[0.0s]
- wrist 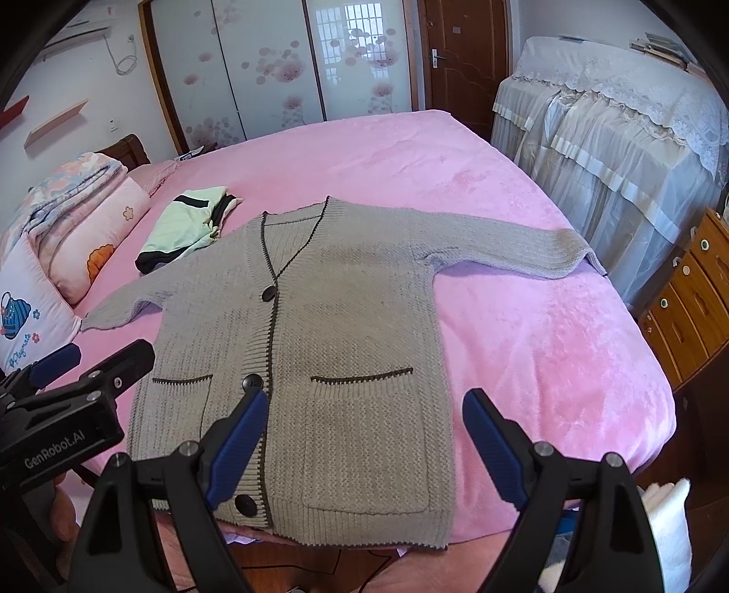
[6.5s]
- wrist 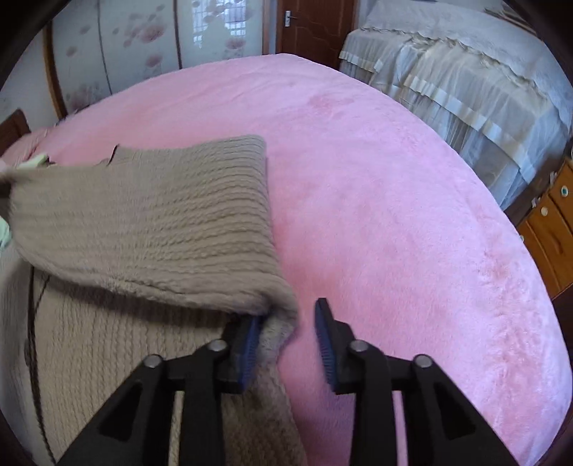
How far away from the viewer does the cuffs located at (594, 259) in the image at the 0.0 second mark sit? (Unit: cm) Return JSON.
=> {"result_cm": 40}
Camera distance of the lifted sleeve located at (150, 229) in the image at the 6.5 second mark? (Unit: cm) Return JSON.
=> {"result_cm": 15}
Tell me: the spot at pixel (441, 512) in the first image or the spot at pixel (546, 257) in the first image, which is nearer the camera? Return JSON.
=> {"result": "spot at pixel (441, 512) in the first image"}
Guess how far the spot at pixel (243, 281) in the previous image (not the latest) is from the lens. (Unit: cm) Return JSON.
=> {"result_cm": 48}
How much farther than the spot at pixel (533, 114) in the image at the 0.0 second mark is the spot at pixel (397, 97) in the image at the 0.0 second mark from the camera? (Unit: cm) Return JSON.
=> {"result_cm": 67}
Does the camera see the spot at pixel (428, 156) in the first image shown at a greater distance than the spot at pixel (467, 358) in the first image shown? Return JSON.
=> {"result": true}
